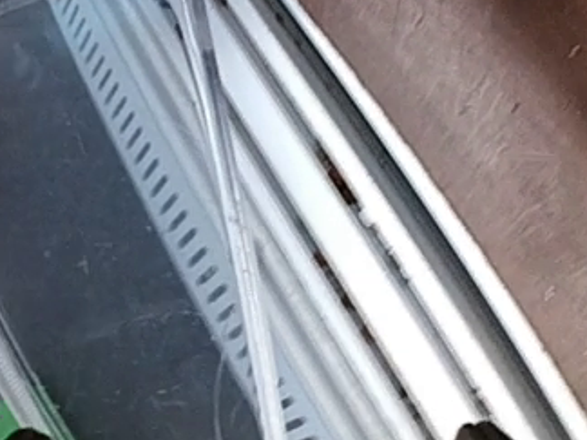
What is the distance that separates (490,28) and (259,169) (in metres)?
0.124

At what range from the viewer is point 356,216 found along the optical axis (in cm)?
25.6

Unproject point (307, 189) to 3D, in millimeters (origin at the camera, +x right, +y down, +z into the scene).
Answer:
(6, -13, 268)

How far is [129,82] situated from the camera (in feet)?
1.085

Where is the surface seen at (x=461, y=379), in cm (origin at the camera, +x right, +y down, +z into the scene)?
(6.7, 6.4, 23.6)

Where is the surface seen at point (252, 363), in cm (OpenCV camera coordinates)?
(-2.0, 7.2, 30.4)

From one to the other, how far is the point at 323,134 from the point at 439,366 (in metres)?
0.108

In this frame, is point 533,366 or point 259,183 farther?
point 259,183

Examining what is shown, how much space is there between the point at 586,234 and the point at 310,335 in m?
0.132

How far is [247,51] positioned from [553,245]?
161mm

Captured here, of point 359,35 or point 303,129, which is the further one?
point 303,129

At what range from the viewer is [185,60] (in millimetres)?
304

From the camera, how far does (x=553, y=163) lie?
200 mm

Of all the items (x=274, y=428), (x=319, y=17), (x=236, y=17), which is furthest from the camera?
(x=274, y=428)

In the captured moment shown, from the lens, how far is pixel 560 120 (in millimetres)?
196

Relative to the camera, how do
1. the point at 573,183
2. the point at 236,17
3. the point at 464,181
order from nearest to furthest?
the point at 573,183 → the point at 464,181 → the point at 236,17

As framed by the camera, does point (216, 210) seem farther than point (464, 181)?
Yes

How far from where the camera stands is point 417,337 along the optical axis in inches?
9.68

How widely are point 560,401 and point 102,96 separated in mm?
289

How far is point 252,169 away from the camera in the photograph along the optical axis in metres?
0.286

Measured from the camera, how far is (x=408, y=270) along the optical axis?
0.244 meters

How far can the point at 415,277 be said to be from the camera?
0.795 ft
